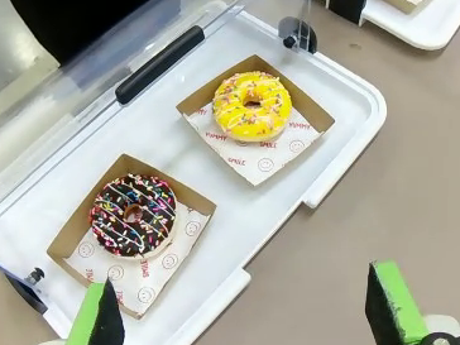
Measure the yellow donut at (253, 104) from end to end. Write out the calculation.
Real size ≈ 9.1 cm
Edge pixels: (214, 106), (291, 106)
Size in pixels = 291 - 214 = 77 px
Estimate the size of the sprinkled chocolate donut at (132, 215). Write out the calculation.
Real size ≈ 8.7 cm
Edge pixels: (128, 255), (135, 174)
Size in pixels = sqrt((135 - 128)^2 + (255 - 174)^2) = 81 px
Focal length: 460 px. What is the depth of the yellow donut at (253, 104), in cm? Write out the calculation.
Distance = focal length * real size / size in pixels = 460 * 9.1 / 77 = 54.4 cm
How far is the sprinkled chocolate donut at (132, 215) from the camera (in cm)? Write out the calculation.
Distance = focal length * real size / size in pixels = 460 * 8.7 / 81 = 49.4 cm
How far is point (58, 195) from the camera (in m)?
0.52
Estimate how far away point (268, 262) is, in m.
0.47
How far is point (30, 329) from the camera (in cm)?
44.4
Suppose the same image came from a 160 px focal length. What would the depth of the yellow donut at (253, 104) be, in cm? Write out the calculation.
Distance = focal length * real size / size in pixels = 160 * 9.1 / 77 = 18.9 cm
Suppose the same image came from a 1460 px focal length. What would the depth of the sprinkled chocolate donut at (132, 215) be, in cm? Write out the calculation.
Distance = focal length * real size / size in pixels = 1460 * 8.7 / 81 = 156.8 cm
